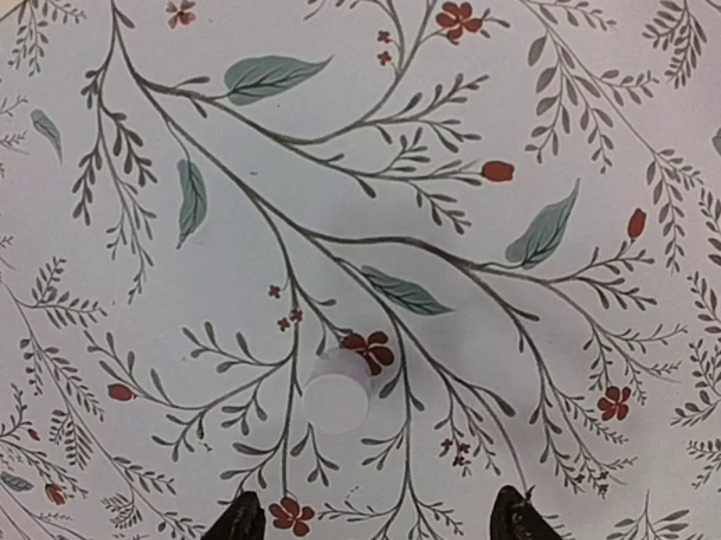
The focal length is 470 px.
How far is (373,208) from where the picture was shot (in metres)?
0.14

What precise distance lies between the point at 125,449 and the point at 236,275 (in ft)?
0.29

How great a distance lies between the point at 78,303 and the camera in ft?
0.49

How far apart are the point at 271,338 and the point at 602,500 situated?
0.466 ft

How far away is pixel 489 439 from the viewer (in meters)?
0.15

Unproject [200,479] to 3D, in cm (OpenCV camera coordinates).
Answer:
(-6.1, 8.0, 16.2)

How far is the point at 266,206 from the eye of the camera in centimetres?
14.0

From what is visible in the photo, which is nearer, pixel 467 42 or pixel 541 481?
pixel 467 42

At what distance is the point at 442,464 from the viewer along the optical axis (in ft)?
0.51

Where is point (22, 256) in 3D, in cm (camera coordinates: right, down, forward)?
(-12.8, -0.5, 14.9)

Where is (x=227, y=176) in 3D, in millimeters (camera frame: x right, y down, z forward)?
(-41, -28, 139)

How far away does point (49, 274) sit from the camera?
149 mm

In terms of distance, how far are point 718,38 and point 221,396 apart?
0.22 metres

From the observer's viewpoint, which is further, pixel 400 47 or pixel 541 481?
pixel 541 481

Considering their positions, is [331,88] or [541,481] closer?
[331,88]

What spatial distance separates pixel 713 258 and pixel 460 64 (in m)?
0.11

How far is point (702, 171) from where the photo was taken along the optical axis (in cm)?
12.9

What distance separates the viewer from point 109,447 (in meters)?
0.16

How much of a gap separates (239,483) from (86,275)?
0.09 m

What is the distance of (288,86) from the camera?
13.3 centimetres

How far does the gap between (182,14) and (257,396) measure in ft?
0.42
